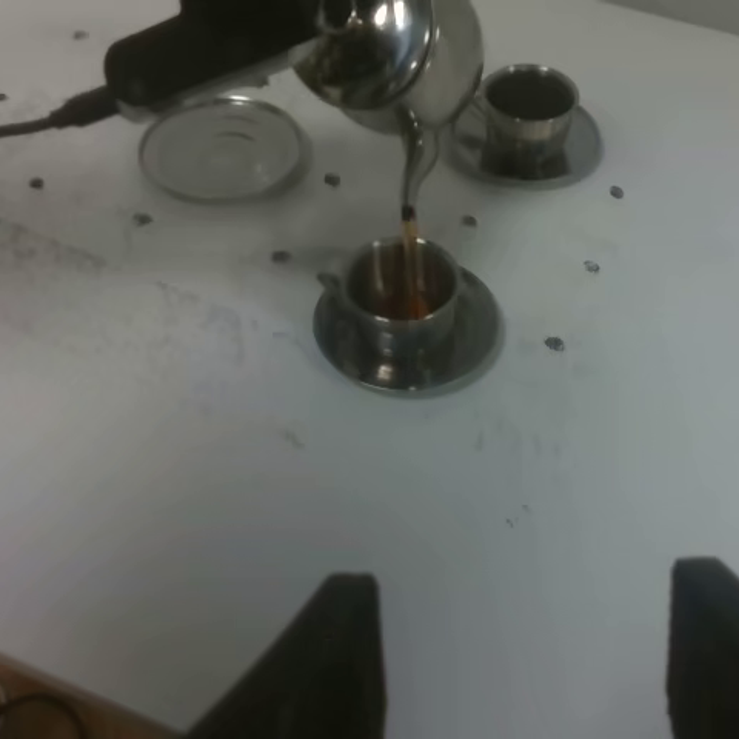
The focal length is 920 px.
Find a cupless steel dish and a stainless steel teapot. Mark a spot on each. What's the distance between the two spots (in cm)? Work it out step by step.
Cupless steel dish: at (224, 150), depth ≈ 56.3 cm
Stainless steel teapot: at (391, 54), depth ≈ 36.1 cm
Gap across the image ≈ 12.1 cm
Depth gap = 56.3 - 36.1 = 20.2 cm
Straight-line distance = √(gap across the image² + depth gap²) = √(12.1² + 20.2²) = 23.5 cm
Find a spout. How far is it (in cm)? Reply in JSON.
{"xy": [413, 153], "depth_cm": 40.6}
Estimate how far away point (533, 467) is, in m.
0.431
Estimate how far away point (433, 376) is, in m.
0.455
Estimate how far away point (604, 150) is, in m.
0.592
